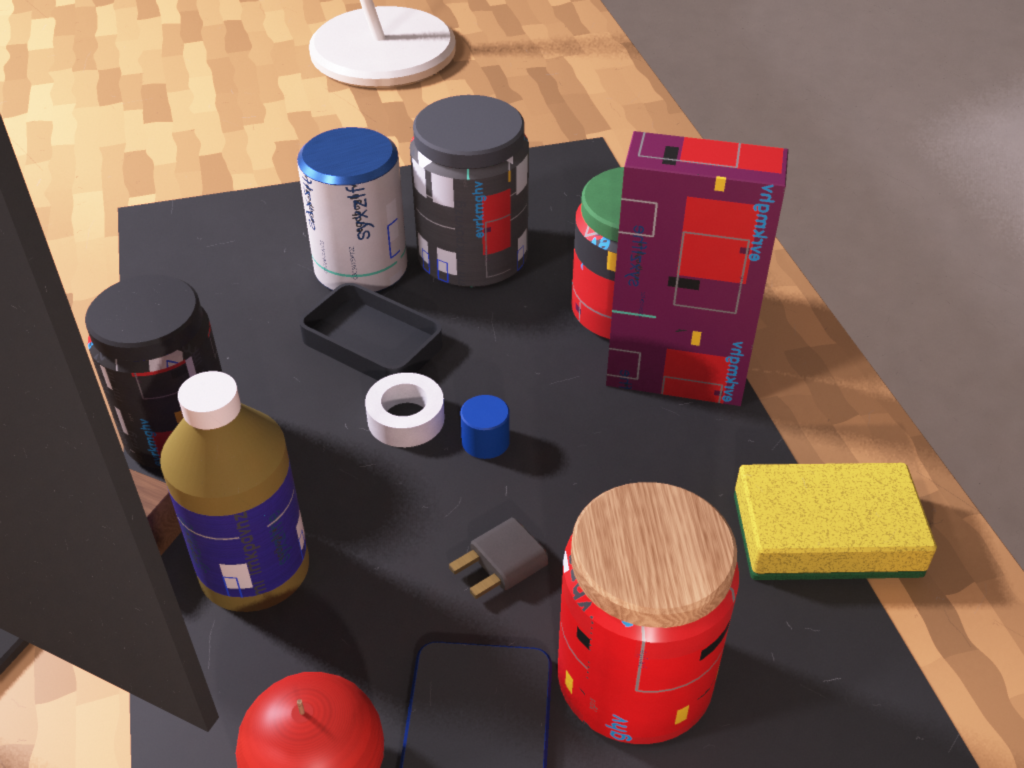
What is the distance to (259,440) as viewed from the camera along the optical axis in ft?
1.97

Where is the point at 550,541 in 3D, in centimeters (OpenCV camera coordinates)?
(2.4, 9.9, 70.1)

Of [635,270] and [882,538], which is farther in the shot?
[635,270]

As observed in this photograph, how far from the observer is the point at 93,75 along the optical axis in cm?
111.8

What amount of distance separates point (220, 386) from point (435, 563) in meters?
0.18

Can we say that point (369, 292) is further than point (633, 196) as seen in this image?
Yes

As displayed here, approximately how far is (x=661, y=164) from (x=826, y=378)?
23.2 centimetres

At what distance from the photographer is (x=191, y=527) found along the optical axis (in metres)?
0.62

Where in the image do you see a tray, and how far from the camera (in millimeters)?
(371, 332), 837 millimeters

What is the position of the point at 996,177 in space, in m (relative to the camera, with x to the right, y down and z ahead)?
(1.081, -0.461, 2.493)

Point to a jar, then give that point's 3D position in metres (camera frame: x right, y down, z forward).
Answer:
(470,189), at (-0.030, -0.141, 0.808)

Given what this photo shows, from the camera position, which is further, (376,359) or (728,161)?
(376,359)

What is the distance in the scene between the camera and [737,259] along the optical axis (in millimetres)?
700

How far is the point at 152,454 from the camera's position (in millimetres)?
727

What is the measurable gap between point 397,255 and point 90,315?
255mm

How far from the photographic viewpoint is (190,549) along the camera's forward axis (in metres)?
0.64

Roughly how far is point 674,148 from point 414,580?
0.31m

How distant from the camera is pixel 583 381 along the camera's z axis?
31.66 inches

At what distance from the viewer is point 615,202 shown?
0.78 meters
